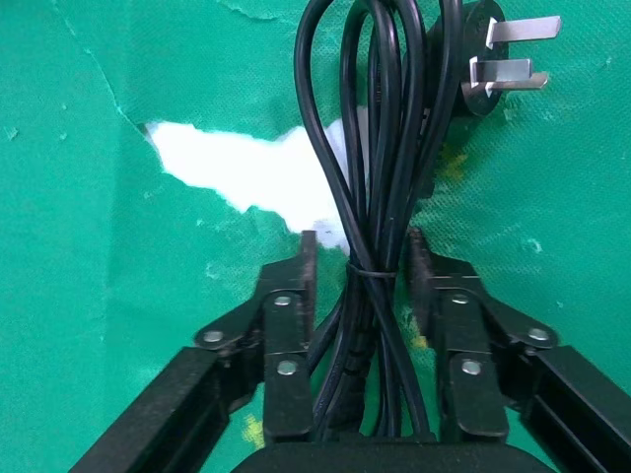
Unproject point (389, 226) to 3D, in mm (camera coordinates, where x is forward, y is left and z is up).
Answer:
(138, -24, 3)

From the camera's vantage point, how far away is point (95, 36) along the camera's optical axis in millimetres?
195

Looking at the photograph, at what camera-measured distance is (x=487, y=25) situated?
0.127 m

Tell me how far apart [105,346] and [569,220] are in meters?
0.211

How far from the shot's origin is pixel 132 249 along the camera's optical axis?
0.201 meters

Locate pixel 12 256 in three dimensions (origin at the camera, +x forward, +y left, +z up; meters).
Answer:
(0.220, 0.151, -0.010)

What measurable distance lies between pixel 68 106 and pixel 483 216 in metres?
0.190

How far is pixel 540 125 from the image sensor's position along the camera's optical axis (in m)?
0.153

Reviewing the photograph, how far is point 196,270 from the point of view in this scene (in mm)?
194

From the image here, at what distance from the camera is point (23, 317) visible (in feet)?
0.727

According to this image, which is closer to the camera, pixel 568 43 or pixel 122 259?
pixel 568 43

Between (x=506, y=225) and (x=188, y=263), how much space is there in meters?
0.134

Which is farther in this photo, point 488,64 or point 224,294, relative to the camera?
point 224,294

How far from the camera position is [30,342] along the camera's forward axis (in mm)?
222

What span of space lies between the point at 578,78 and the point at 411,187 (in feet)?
0.251

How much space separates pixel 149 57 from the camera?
0.189 meters

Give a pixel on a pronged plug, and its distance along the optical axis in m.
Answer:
(478, 53), 0.127 m
